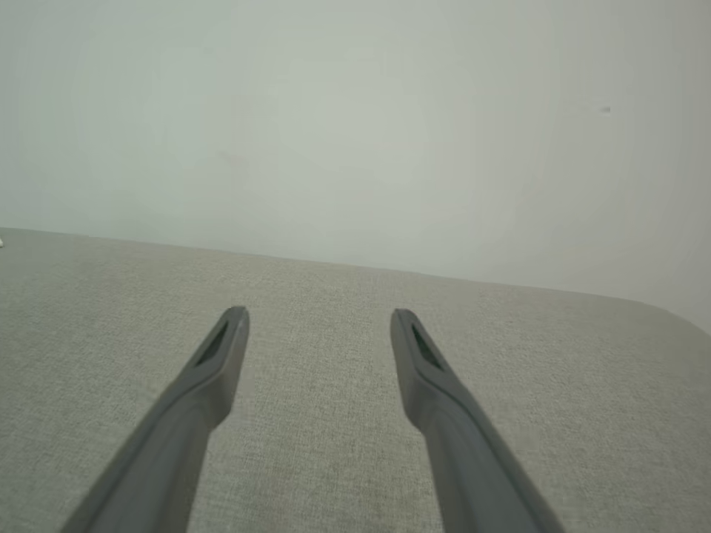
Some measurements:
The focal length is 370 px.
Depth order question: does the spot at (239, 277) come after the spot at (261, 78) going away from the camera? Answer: no
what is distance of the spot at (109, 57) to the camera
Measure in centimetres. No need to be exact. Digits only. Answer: 56
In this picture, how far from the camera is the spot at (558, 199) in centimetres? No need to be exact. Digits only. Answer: 58
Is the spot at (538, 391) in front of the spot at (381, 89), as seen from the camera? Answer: yes
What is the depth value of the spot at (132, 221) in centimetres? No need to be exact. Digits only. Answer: 65
